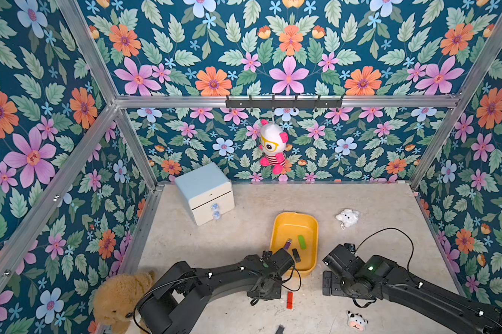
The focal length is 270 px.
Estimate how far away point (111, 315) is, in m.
0.712
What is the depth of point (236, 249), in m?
1.025
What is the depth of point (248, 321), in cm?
85.7
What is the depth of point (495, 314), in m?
0.441
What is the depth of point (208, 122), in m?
1.036
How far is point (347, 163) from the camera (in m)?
1.195
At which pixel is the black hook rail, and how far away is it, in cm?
(250, 103), 93.6 cm
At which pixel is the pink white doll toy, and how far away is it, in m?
(274, 139), 0.983 m
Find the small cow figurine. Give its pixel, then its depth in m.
(356, 320), 0.826 m
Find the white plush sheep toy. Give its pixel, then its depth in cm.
(348, 218), 106.5 cm
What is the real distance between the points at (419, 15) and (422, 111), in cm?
33.3
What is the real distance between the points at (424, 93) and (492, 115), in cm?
21.4
